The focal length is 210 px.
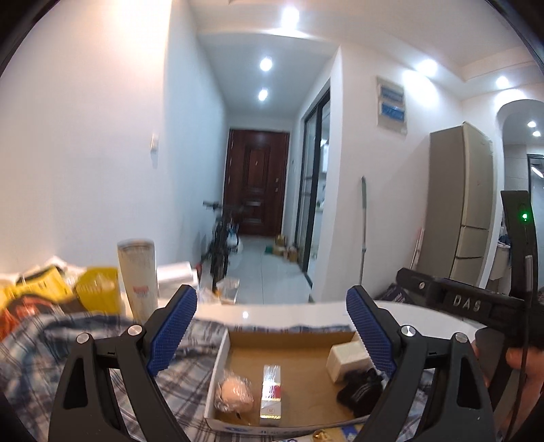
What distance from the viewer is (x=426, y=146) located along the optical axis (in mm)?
1425

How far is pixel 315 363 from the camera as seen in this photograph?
29.9 cm

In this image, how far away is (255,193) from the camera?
4.103 metres

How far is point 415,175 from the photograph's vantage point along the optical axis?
147.1 cm

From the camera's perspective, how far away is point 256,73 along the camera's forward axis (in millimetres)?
2040

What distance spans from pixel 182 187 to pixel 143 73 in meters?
1.124

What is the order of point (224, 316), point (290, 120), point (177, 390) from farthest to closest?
point (290, 120) → point (224, 316) → point (177, 390)

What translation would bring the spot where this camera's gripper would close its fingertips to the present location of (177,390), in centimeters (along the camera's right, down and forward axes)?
(-13.8, 20.2, 8.4)

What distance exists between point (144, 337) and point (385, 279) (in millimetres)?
1905

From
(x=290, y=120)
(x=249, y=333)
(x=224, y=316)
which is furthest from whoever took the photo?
(x=290, y=120)

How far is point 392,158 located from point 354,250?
0.818m

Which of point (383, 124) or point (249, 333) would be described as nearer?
point (249, 333)

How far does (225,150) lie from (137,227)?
3.085 metres

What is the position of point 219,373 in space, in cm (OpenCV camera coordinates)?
(-7.4, 20.5, 23.9)

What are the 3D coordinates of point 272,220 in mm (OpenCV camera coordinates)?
(15, -174, 4229)

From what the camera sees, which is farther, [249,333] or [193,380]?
[249,333]

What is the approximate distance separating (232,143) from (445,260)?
3.947 meters

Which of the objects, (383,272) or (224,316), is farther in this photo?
(383,272)

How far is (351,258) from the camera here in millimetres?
1549

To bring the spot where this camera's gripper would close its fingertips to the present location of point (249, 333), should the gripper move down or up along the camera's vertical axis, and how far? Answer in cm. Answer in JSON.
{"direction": "down", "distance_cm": 14.6}

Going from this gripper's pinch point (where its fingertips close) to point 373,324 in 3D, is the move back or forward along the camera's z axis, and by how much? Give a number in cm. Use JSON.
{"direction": "back", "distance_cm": 5.1}

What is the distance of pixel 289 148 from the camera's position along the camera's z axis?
3923mm

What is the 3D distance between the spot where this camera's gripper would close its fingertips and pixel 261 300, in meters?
1.902

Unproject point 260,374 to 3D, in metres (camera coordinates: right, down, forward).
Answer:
(-0.018, 0.230, 0.274)

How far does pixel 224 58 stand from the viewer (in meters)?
1.681

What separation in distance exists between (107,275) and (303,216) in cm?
267.9

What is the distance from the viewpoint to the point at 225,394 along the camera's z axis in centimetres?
19.4
